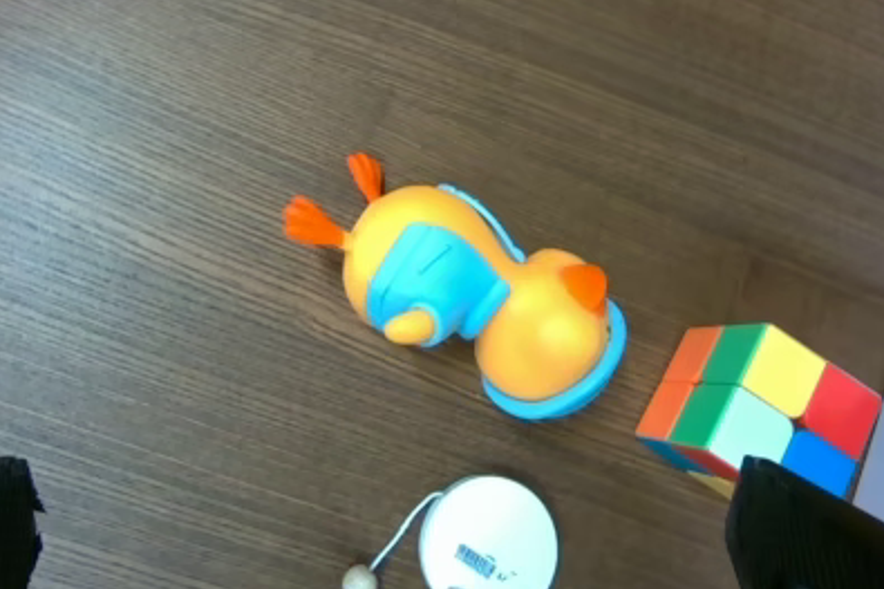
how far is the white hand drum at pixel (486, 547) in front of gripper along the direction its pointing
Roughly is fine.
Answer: ~4 in
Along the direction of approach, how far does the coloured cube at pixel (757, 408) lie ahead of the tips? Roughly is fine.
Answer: ~5 in
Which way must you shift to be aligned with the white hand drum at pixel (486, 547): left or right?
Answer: right
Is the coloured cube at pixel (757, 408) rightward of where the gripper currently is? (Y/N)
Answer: Y
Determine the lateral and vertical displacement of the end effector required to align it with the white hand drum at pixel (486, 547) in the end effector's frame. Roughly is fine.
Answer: right by 1 in; down by 5 in
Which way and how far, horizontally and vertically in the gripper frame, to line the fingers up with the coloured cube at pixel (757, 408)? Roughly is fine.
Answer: right by 5 in; down by 3 in
